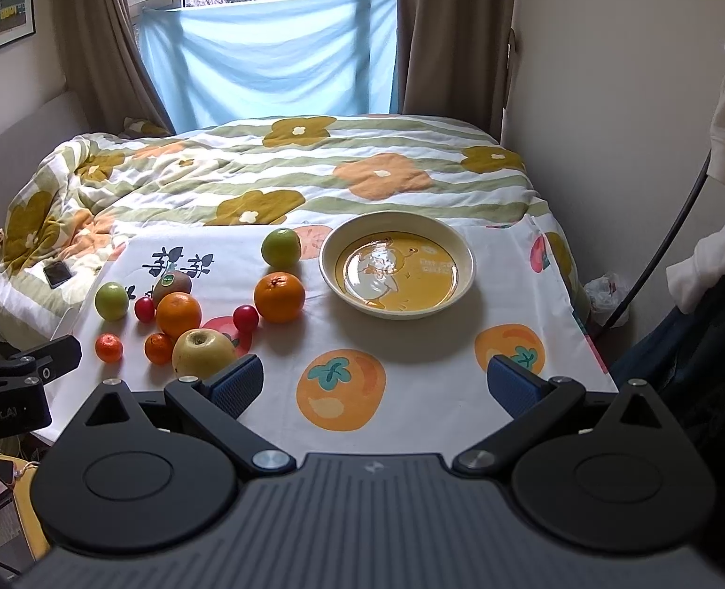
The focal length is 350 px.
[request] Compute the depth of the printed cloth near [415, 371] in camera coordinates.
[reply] 0.369 m
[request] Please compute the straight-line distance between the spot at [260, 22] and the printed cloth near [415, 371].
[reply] 1.693 m
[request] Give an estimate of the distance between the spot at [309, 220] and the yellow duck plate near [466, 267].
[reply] 0.502 m
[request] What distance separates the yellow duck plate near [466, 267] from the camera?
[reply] 0.443 m
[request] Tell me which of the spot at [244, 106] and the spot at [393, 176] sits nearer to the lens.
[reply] the spot at [393, 176]
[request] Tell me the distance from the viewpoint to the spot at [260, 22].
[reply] 1.228 m
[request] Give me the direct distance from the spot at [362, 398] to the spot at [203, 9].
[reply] 1.816 m
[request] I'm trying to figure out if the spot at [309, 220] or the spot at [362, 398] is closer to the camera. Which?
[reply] the spot at [362, 398]
